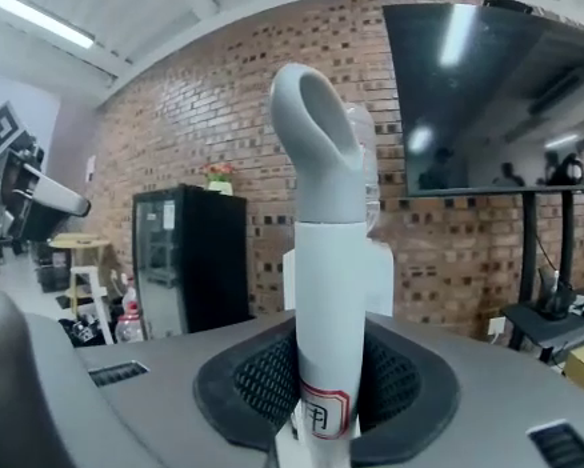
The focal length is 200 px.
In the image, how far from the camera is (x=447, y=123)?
394 mm

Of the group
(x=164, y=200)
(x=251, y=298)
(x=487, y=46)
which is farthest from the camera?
(x=251, y=298)

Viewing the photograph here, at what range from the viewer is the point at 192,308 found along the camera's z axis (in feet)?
2.543

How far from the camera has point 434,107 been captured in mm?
402

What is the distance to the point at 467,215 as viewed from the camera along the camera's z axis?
69.7cm

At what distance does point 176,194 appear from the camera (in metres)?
0.731

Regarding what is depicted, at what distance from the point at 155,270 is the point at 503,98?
55.34 inches

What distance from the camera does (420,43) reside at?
0.376 metres

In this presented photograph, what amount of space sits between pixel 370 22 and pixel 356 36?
15.6cm

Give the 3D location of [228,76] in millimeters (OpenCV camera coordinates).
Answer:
(-482, -1045, 1128)

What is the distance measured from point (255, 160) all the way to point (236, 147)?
167mm

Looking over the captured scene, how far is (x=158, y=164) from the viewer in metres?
1.421

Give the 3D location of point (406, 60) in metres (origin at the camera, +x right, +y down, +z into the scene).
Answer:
(0.331, -0.528, 0.409)

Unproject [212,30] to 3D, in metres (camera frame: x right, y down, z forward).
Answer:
(-0.786, -1.684, 1.192)

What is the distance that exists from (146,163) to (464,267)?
90.03 inches

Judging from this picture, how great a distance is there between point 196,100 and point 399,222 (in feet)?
5.137

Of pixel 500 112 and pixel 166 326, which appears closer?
pixel 500 112

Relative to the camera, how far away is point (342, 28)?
0.811 metres

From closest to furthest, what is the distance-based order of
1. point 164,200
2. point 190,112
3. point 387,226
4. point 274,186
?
1. point 164,200
2. point 387,226
3. point 274,186
4. point 190,112

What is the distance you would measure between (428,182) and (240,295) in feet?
3.302

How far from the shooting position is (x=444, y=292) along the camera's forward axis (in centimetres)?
77.2

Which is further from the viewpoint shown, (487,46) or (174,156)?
(174,156)

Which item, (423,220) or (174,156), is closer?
(423,220)
